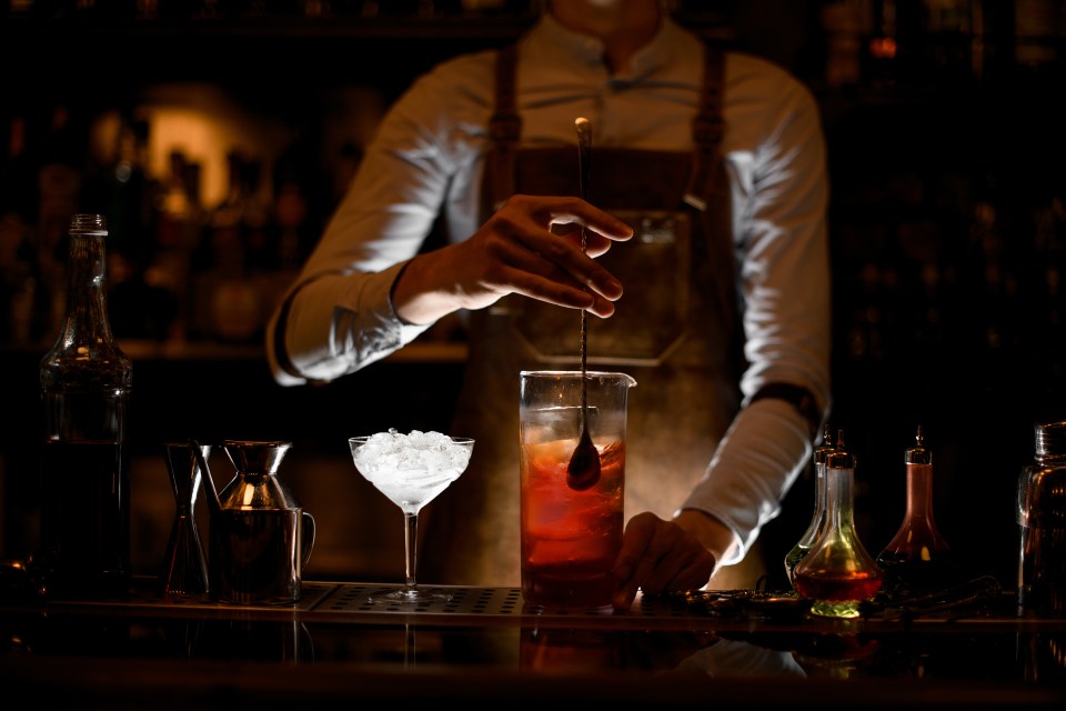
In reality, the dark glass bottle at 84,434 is 0.06 metres wide.
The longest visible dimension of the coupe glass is 0.14 metres.
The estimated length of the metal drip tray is 0.51 metres.
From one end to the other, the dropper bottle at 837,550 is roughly 0.15 metres.
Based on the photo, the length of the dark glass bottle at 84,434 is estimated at 0.31 metres.
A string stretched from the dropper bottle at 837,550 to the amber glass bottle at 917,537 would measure 0.10 metres.
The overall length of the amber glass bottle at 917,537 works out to 0.14 metres.
